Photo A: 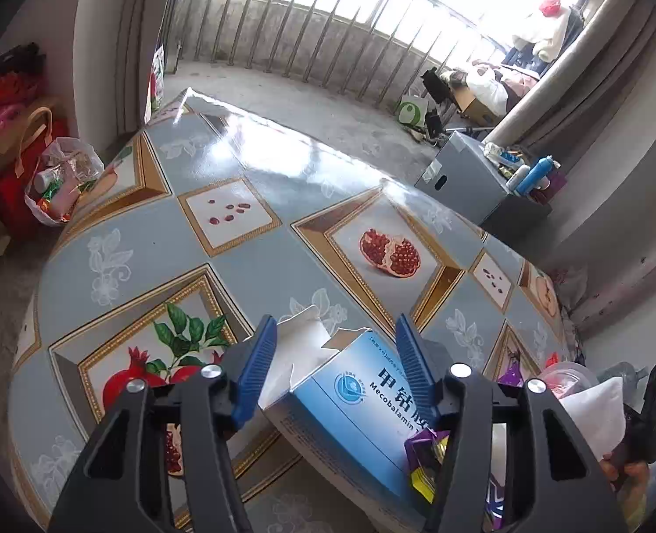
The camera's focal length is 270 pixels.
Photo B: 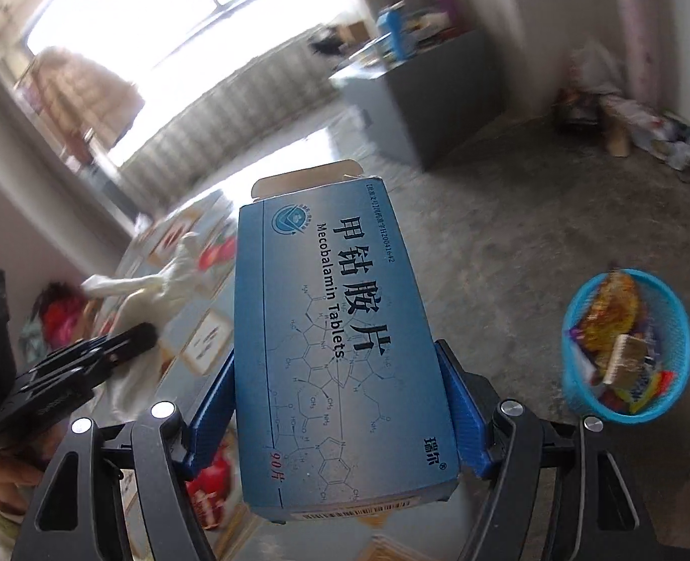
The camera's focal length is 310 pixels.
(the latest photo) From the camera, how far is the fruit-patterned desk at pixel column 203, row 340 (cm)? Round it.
30 centimetres.
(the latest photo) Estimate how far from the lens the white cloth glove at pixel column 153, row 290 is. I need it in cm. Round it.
19 centimetres.
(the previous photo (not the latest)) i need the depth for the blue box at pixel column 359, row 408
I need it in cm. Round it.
11 centimetres.
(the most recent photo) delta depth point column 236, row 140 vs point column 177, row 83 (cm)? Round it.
47 centimetres.
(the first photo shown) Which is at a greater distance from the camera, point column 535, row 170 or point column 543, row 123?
Point column 543, row 123.
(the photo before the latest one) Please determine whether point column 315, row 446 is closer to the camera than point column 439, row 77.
Yep.
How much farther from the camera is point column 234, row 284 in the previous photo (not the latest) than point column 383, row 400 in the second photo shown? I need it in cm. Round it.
8 centimetres.
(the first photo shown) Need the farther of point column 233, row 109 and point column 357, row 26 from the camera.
Point column 357, row 26.
